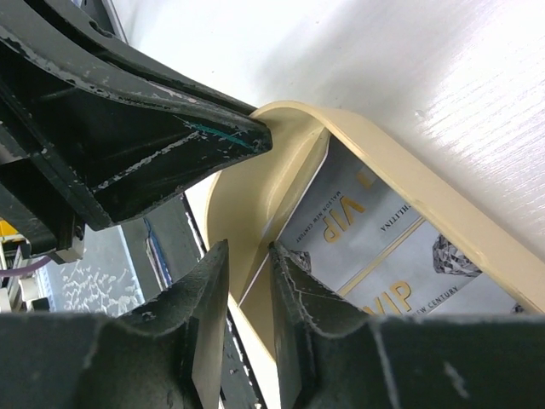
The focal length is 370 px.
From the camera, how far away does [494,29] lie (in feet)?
0.43

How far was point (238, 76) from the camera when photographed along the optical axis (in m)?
0.23

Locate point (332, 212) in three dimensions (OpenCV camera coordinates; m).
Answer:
(0.028, 0.004, 0.175)

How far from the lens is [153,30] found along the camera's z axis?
291mm

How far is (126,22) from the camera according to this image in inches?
12.67

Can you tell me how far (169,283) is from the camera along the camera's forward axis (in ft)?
1.02

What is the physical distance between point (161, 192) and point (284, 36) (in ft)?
0.35

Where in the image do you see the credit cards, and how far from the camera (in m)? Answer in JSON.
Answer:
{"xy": [370, 248], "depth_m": 0.163}

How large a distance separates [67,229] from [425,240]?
0.456 feet

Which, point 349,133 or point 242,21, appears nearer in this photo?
point 349,133

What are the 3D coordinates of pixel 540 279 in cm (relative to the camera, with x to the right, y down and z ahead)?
(7.9, 2.2, 11.2)

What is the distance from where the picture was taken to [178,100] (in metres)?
0.13

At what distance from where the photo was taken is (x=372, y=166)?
11.6cm

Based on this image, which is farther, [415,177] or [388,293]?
[388,293]

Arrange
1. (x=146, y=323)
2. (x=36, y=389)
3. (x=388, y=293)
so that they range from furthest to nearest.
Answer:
(x=388, y=293) → (x=146, y=323) → (x=36, y=389)

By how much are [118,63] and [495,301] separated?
0.16 metres

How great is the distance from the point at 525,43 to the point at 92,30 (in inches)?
5.86

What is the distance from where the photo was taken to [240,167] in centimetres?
17.6
